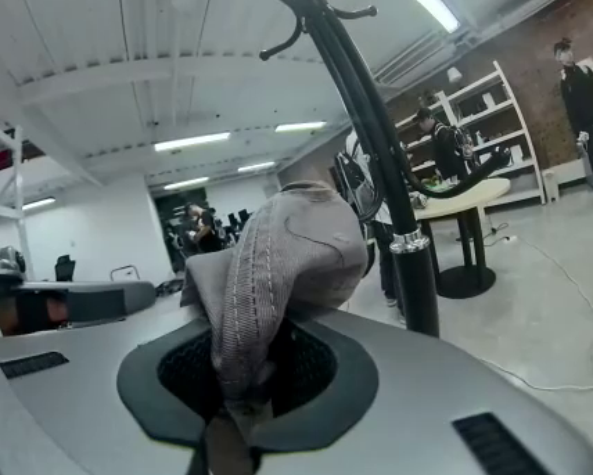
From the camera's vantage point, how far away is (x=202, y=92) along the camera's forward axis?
7.010 ft

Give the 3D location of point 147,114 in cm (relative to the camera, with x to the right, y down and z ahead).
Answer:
(-202.5, -166.5, 207.4)

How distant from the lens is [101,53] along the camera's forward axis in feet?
2.88

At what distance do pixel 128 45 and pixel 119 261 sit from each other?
14.023ft

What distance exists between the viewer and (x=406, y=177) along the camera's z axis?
25.2cm

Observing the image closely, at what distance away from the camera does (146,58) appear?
121.7 centimetres

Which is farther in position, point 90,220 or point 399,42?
point 90,220

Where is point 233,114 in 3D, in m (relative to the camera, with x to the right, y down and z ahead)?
(-1.026, -2.102, 3.046)

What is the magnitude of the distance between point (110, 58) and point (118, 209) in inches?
138.43

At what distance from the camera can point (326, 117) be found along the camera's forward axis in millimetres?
4410

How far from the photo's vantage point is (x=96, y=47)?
0.79 meters

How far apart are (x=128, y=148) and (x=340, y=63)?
13.482 ft

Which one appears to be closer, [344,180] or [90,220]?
[344,180]

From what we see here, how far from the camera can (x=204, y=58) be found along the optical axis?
1.54 m

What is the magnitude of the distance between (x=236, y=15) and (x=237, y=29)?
7.18 inches

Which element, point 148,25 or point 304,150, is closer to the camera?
point 148,25

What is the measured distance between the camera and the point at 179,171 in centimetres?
425.3

